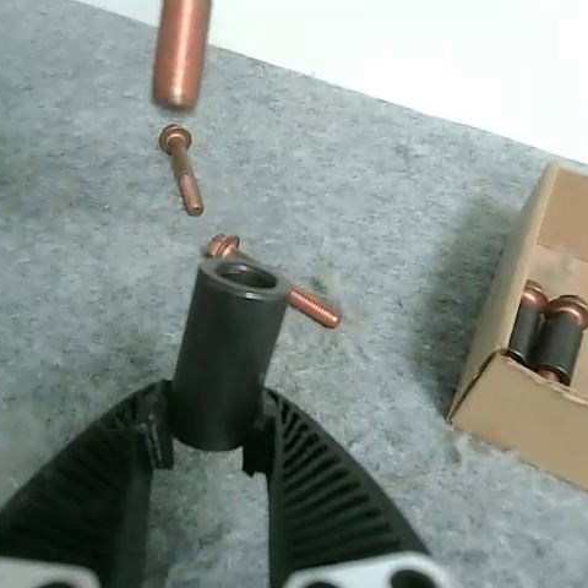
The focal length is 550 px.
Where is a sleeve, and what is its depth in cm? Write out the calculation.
Location: (226, 348)
Edges: (206, 450), (249, 258)
Apparent size = √((249 - 206)² + (450 - 258)²) = 197 px
True size ≈ 4.0 cm
Depth = focal length × true size / apparent size = 550 × 4.0 / 197 = 11.2 cm
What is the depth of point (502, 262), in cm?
28.5
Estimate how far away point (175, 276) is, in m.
0.272
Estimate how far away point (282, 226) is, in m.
0.311
